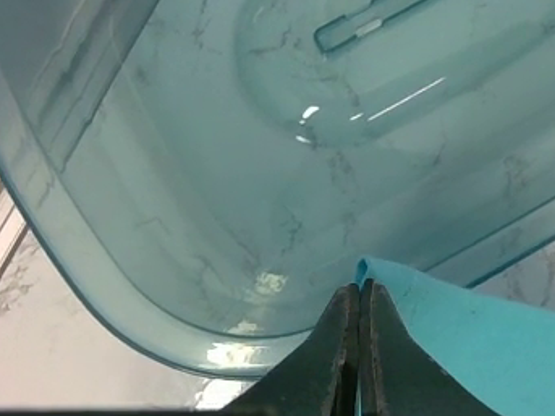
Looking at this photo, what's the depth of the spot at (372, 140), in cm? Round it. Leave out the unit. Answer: 31
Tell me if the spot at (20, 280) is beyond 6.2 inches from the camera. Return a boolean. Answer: True
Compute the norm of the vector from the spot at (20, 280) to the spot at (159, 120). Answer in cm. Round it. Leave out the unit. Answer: 10
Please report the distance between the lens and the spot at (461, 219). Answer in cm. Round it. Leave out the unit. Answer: 30
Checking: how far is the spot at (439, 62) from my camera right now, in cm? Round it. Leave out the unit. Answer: 31
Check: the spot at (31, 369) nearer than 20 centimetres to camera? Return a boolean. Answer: False
